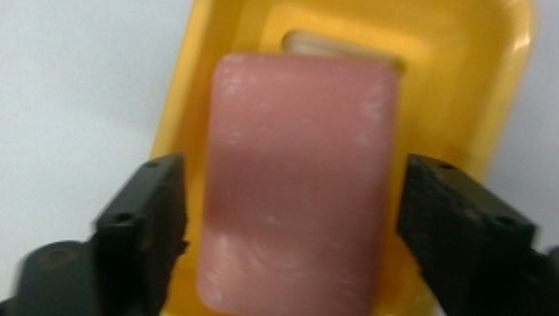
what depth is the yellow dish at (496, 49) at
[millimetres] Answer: about 111 mm
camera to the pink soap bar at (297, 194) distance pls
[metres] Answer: about 0.090 m
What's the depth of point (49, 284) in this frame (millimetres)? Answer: about 58 mm
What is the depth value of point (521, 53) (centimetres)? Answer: about 10.8 cm
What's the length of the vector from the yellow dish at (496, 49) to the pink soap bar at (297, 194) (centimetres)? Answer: about 7.0 cm
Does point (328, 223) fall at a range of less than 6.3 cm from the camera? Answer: no
